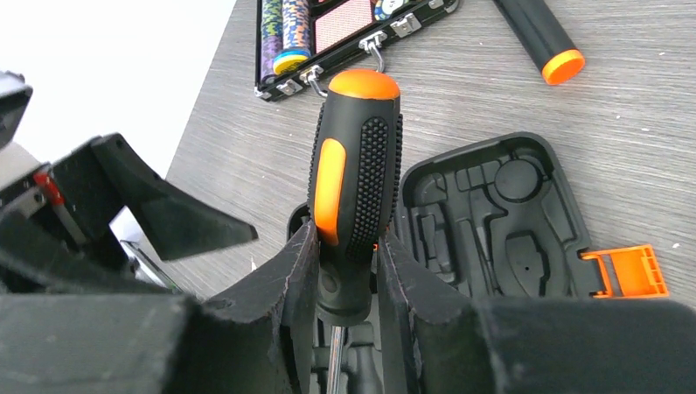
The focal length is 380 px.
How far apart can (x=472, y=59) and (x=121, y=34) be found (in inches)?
23.69

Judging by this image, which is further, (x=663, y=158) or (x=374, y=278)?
(x=663, y=158)

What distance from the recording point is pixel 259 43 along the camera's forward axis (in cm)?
56.3

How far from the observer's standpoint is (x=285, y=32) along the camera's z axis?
518 millimetres

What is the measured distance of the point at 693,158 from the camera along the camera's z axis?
0.874ft

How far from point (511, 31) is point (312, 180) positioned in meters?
0.341

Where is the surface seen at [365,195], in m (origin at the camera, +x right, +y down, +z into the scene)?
(0.006, 0.000, 0.123)

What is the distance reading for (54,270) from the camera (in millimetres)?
174

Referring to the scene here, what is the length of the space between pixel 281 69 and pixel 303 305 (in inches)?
17.92

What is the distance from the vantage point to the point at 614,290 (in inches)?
10.46

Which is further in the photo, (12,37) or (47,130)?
(47,130)

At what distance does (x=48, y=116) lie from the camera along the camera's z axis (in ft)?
2.023

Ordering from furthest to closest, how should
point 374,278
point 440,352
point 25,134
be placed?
point 25,134 → point 374,278 → point 440,352

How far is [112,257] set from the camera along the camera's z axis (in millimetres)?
256

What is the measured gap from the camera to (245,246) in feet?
1.761

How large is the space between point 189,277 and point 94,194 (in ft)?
1.294

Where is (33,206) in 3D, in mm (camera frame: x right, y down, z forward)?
(-166, 5, 201)

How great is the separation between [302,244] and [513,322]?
9.4 centimetres

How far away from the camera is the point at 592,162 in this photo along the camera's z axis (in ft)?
0.999

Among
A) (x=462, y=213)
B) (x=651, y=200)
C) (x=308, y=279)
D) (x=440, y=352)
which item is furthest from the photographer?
(x=462, y=213)

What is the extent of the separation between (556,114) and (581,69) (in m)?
0.044

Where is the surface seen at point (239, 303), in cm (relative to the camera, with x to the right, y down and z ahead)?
(-2.2, 2.1, 7.6)

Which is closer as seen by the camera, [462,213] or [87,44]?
[462,213]
